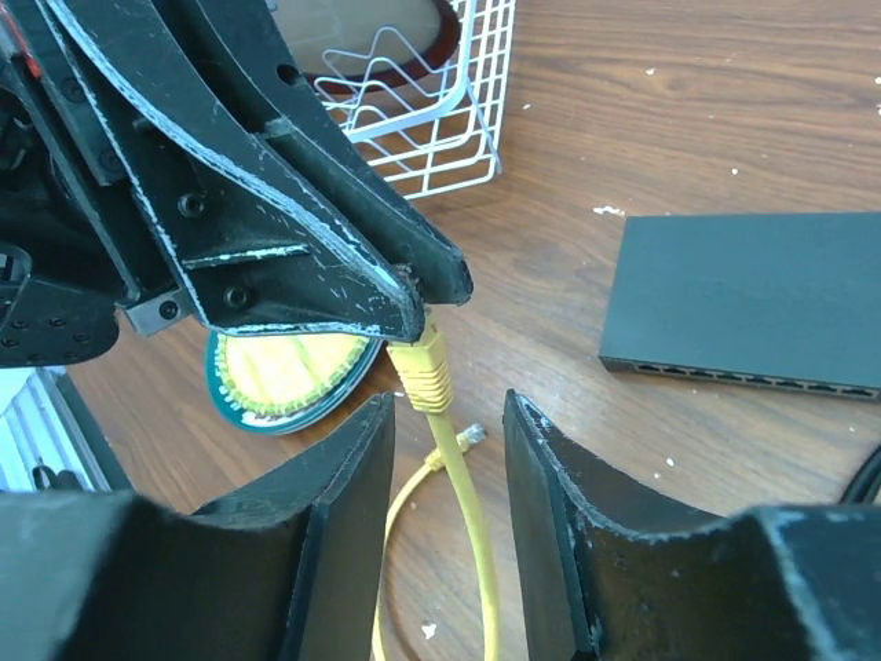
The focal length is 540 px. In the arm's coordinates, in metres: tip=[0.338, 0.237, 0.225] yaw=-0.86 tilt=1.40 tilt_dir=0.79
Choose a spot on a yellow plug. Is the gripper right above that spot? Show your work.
Yellow plug: pixel (428, 376)
Spot straight below the gripper: (446, 404)
Gap right in the picture: about 0.000 m
Gap up in the picture: about 0.004 m
Picture right, in the arm's axes = (cos(yaw), sin(yaw)) = (cos(-0.86), sin(-0.86)) = (0.652, -0.758)
Picture up, in the arm's axes = (-sin(yaw), cos(yaw)) = (0.758, 0.652)
Move = gap right * picture right + gap up * picture up = 0.000 * (0.652, -0.758) + 0.004 * (0.758, 0.652) = (0.003, 0.003) m
Target = tip + move = (0.338, 0.237) + (0.003, 0.003) = (0.341, 0.240) m
Distance to move = sqrt(0.003^2 + 0.003^2) = 0.004 m
Lined up (within 0.02 m)? 0.004 < 0.02, so yes
